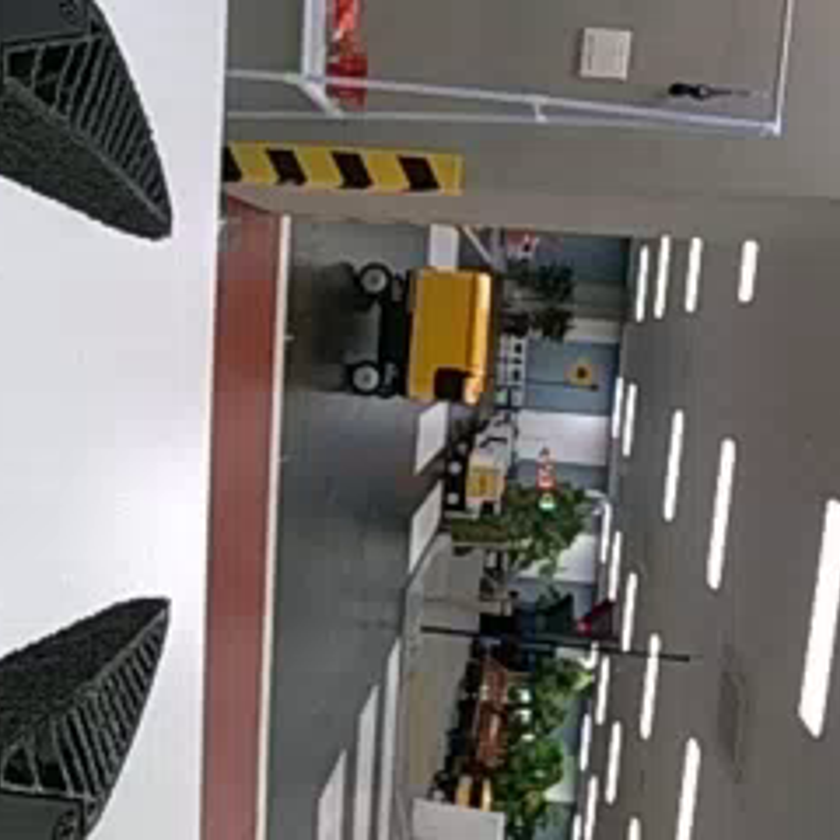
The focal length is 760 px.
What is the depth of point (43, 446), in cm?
41.0
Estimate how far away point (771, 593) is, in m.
5.108
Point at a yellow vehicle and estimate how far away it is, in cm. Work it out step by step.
Pixel: (425, 365)
Edges: (415, 396), (425, 271)
Size in pixels = sqrt((425 - 415)**2 + (396 - 271)**2) = 125 px
Real size ~ 69.0 cm
Distance = focal length * real size / size in pixels = 760 * 69.0 / 125 = 419.5 cm
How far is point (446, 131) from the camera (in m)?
2.074
